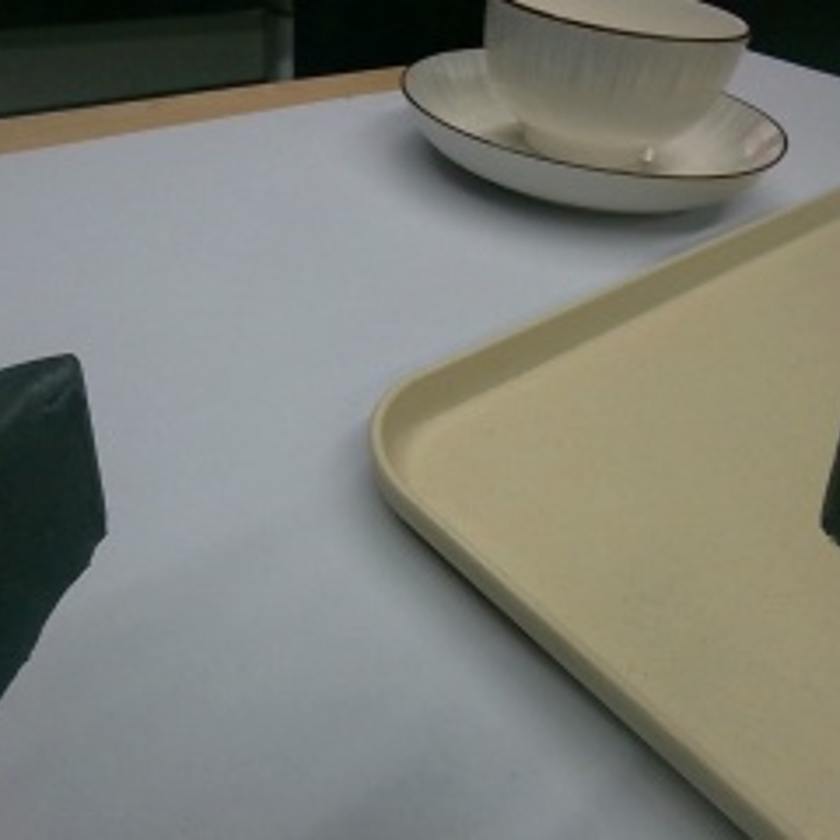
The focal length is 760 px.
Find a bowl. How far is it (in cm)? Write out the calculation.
Location: (610, 68)
Endpoints: (495, 84), (722, 84)
Size in pixels = 722 − 495 = 227 px
Real size ≈ 9.5 cm
Distance = focal length × real size / size in pixels = 760 × 9.5 / 227 = 31.8 cm
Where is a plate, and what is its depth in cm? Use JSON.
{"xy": [726, 152], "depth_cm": 37.0}
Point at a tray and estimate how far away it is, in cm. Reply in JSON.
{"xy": [607, 453], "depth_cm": 20.4}
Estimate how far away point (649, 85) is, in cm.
30.3
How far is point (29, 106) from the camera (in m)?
1.53
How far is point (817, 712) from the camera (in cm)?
14.8
